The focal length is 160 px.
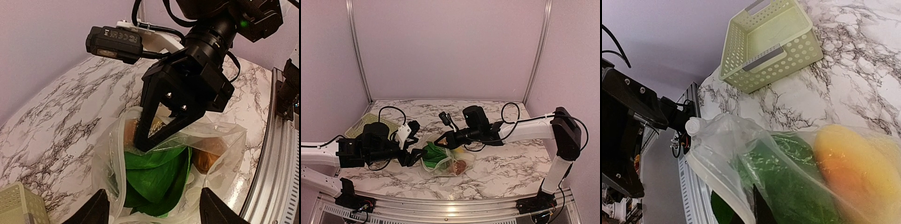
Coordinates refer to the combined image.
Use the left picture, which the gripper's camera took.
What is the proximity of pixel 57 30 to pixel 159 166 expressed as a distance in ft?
1.973

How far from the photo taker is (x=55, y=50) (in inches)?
19.74

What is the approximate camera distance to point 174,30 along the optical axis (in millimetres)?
135

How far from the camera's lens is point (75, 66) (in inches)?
22.99

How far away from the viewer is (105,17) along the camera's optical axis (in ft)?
2.016

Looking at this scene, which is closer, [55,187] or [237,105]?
[55,187]

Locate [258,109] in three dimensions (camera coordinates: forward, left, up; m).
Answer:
(0.385, -0.304, 0.017)

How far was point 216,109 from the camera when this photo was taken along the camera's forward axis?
14.6 cm

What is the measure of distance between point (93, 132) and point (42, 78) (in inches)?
14.38

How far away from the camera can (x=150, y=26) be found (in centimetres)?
13.0

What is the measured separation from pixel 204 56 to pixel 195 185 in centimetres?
23.7

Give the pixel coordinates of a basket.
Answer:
[19, 205]

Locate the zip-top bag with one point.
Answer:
(224, 149)

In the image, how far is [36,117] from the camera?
407 millimetres

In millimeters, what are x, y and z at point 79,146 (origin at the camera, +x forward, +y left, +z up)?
(339, 170, -73)

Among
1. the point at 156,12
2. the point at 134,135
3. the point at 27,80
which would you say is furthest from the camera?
the point at 156,12

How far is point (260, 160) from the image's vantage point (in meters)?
0.287

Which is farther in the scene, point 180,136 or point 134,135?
point 180,136

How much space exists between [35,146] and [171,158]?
36.7 centimetres
